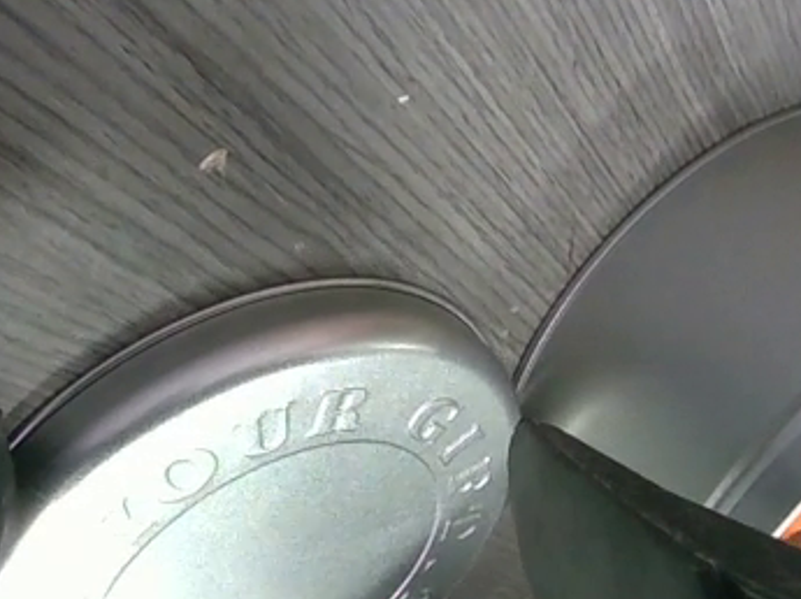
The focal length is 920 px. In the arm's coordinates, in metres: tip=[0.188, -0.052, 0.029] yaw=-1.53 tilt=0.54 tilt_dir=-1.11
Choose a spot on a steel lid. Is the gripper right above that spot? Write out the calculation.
Steel lid: at (261, 495)
Where the gripper would land: (241, 410)
Offset right in the picture ≈ 0.004 m
Offset up in the picture ≈ -0.024 m
Picture right, in the arm's axes = (cos(yaw), sin(yaw)) = (cos(-1.53), sin(-1.53)) = (0.041, -0.999)
Picture up, in the arm's axes = (-sin(yaw), cos(yaw)) = (0.999, 0.041)
Move = offset right × picture right + offset up × picture up = 0.004 × (0.041, -0.999) + (-0.024) × (0.999, 0.041) = (-0.024, -0.005) m
Goal = tip + move = (0.188, -0.052) + (-0.024, -0.005) = (0.164, -0.057) m
Distance to move = √((-0.024)² + (-0.005)²) = 0.025 m
Lined up (within 0.02 m)? 0.025 ≥ 0.02, so no
